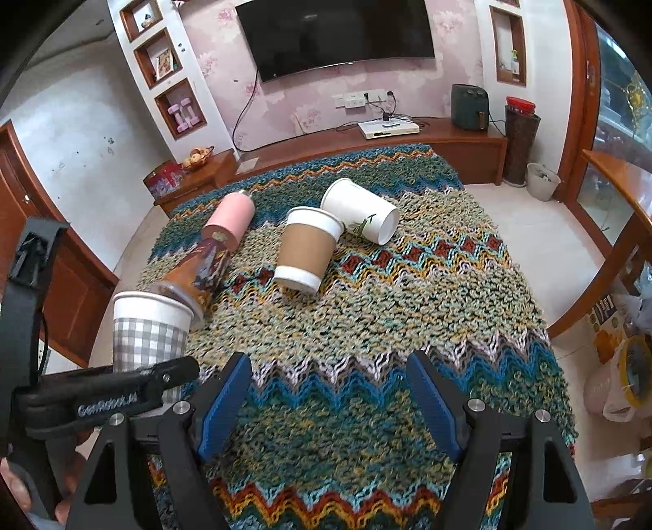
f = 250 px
The distance between the camera and the spot at pixel (473, 119) comes out to forty-two inches.
Between the spot at pixel (469, 335) and the spot at pixel (415, 180), the one more in the foreground is the spot at pixel (469, 335).
The depth of the spot at pixel (296, 493) is seven inches.
Of the spot at pixel (361, 367) and the spot at pixel (349, 215), the one in front from the camera's view is the spot at pixel (361, 367).
